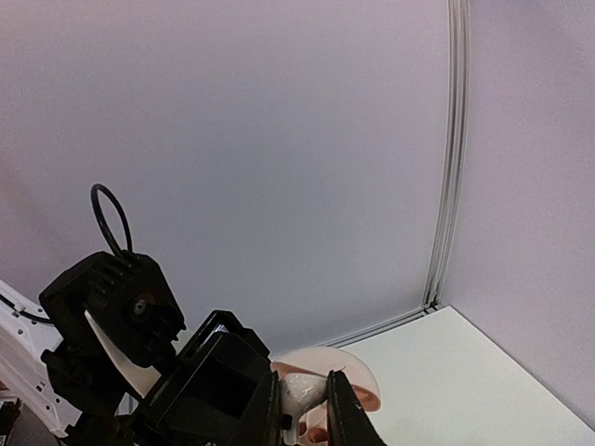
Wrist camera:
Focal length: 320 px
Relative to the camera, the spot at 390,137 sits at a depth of 580 millimetres.
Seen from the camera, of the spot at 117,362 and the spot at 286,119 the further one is the spot at 286,119.
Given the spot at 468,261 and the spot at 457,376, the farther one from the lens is the spot at 468,261.
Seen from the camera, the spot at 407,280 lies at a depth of 741 millimetres.
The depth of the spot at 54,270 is 441 millimetres.
